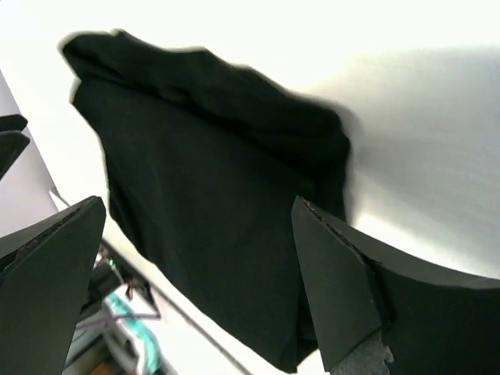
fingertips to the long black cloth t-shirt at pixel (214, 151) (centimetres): 8.5
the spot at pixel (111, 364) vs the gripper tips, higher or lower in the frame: lower
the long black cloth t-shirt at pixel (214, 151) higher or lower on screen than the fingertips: higher
